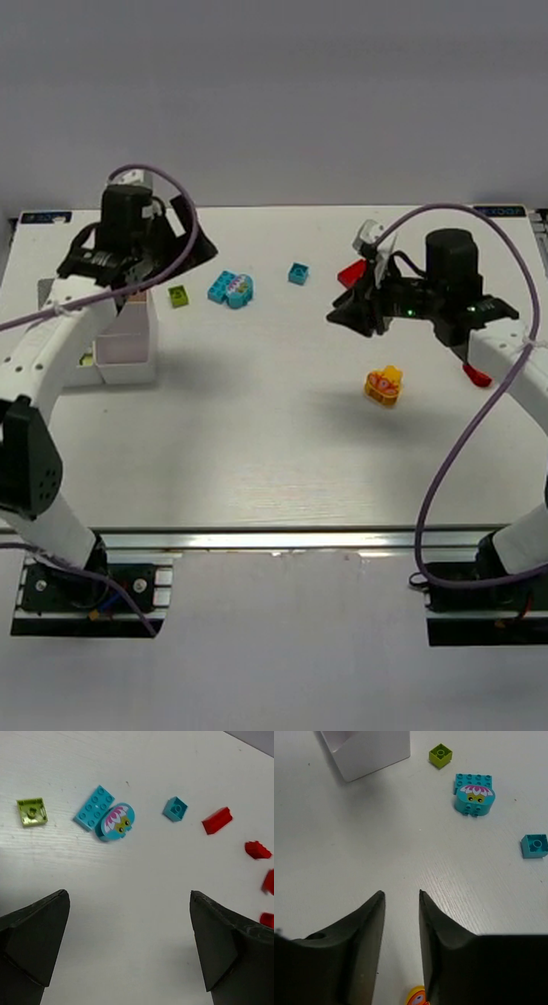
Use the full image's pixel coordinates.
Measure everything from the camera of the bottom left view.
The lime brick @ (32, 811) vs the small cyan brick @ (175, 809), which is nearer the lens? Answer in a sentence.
Of the lime brick @ (32, 811) and the small cyan brick @ (175, 809), the lower depth value goes to the lime brick.

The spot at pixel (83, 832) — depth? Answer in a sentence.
The camera sees the spot at pixel (83, 832) at a depth of 34.8 centimeters.

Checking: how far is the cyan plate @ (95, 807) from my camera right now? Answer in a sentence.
The cyan plate @ (95, 807) has a depth from the camera of 33.5 centimeters.

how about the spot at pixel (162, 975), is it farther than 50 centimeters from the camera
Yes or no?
No.

